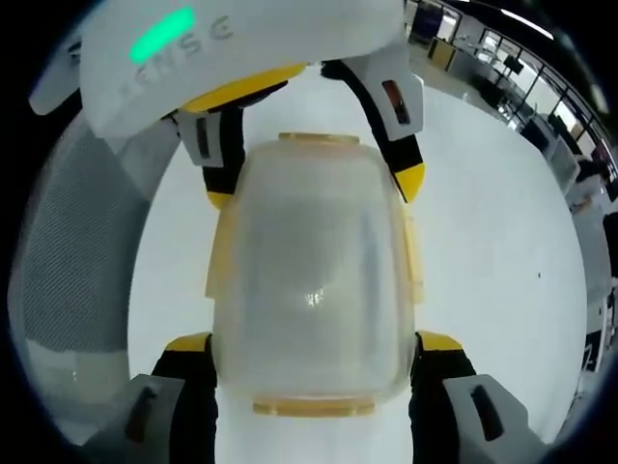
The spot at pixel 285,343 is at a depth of 0.118 meters.
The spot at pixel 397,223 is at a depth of 0.151 meters.
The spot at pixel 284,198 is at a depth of 0.152 meters.
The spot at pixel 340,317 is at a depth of 0.126 meters.
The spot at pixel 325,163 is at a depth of 0.163 meters.
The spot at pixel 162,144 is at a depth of 0.219 meters.
